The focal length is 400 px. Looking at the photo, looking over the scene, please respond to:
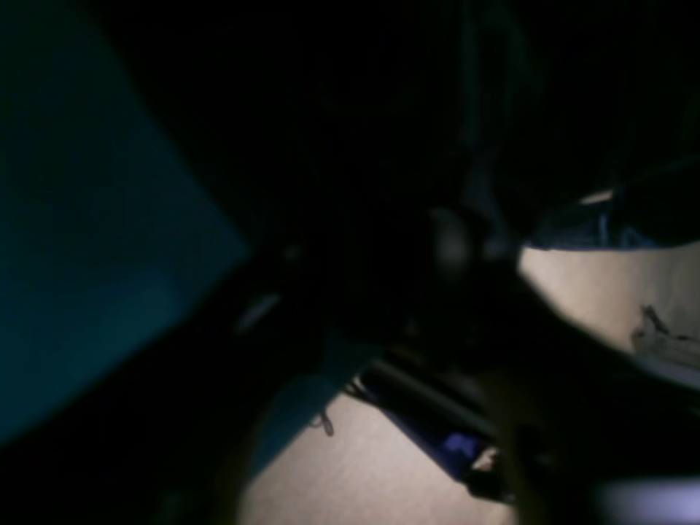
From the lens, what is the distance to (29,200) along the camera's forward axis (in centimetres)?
9.3

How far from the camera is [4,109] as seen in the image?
8.9cm

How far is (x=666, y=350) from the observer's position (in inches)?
72.49

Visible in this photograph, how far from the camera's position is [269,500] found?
0.982m

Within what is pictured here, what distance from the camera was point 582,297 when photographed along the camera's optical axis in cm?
159.8

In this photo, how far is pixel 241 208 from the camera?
113 millimetres

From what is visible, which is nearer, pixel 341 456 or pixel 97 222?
pixel 97 222

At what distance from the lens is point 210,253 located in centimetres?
11.2

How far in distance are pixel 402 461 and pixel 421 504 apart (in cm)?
18.4

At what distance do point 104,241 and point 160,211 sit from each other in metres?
0.014

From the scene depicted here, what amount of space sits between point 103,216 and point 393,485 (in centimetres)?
126.5

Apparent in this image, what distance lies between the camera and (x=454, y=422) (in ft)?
0.844

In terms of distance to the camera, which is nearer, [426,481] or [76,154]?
[76,154]

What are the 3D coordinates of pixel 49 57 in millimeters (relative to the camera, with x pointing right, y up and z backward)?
(-64, 44, -91)

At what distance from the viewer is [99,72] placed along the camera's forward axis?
95mm

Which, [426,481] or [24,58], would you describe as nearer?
[24,58]

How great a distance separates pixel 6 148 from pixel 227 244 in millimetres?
49

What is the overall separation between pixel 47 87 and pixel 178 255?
0.146ft

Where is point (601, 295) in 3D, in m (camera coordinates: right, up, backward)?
(1.117, -0.148, -1.655)

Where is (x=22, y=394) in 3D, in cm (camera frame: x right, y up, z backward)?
(-7.5, -3.0, -9.7)
